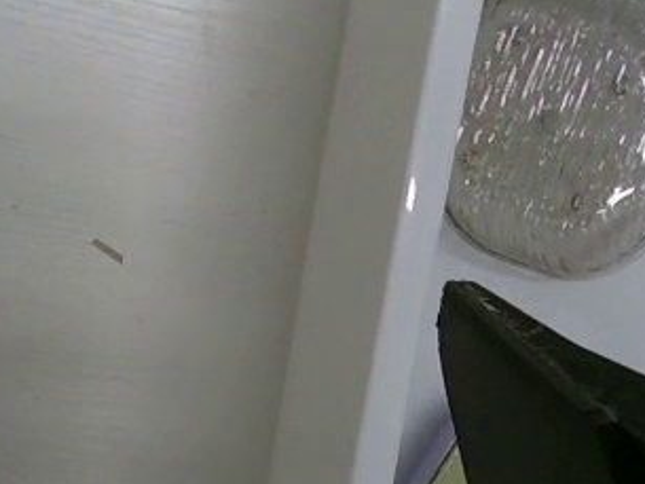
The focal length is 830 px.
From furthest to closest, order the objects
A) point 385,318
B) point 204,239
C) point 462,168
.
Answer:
1. point 462,168
2. point 204,239
3. point 385,318

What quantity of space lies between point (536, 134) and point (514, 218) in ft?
0.140

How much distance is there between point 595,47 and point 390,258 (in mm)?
227

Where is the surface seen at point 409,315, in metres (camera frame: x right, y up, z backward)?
(0.025, -0.022, -0.253)

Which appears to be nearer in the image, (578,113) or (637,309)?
(578,113)

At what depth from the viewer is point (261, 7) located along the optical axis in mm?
366

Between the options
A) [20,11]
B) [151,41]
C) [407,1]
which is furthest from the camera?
[151,41]

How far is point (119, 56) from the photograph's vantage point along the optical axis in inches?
13.69

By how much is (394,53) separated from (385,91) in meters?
0.013

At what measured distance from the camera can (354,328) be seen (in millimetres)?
275

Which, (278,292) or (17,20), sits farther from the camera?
(278,292)

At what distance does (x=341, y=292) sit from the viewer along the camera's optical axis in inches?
11.82

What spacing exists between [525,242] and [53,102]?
0.237 m

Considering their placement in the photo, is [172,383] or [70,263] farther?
[172,383]

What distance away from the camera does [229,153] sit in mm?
372

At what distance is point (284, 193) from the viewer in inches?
15.13

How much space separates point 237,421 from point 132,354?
0.062 meters

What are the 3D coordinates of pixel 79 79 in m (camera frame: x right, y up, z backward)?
(-0.104, 0.070, -0.344)

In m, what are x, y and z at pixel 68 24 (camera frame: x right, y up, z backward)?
(-0.107, 0.092, -0.338)

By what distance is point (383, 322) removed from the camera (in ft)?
0.826

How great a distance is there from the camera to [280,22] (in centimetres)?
37.0

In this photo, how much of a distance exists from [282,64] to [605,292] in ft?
0.700

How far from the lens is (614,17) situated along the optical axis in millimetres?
412
